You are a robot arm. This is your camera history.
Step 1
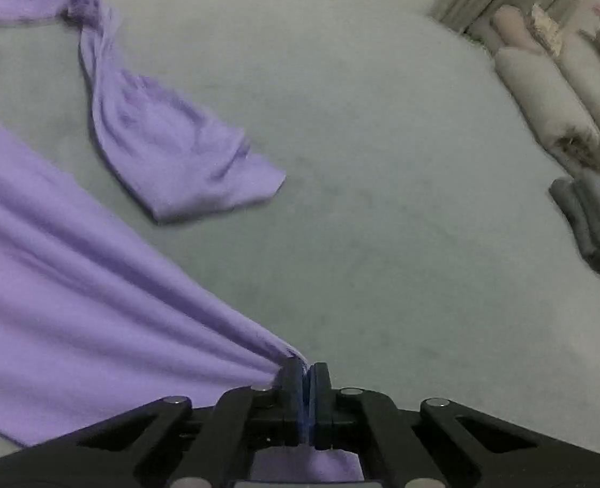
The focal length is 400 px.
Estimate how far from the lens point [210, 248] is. Roughly 19.2 cm
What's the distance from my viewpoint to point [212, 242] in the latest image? Roughly 19.4 cm
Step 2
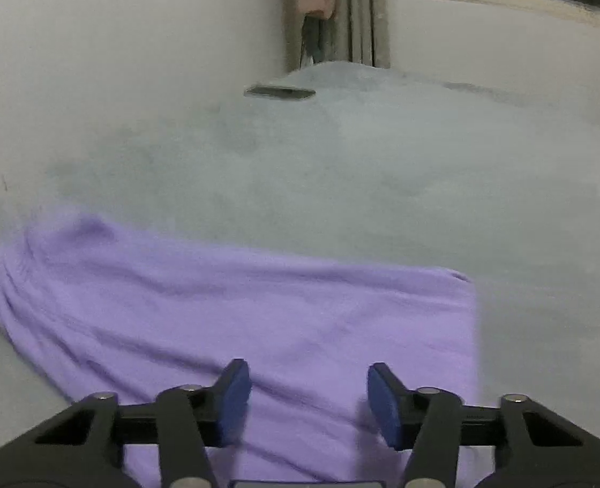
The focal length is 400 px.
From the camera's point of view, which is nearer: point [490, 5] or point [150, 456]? Point [150, 456]
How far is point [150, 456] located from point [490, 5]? Roughly 257.3 cm
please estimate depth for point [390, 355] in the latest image Roughly 20.4 cm
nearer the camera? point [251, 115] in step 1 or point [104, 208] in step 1 Point [104, 208] in step 1
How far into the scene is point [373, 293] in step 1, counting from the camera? Roughly 22.2 cm
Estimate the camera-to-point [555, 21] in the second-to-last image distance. Roughly 187.9 cm
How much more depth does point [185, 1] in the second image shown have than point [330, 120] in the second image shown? Roughly 79.6 cm
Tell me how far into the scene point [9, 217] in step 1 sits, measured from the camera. Roughly 14.5 cm
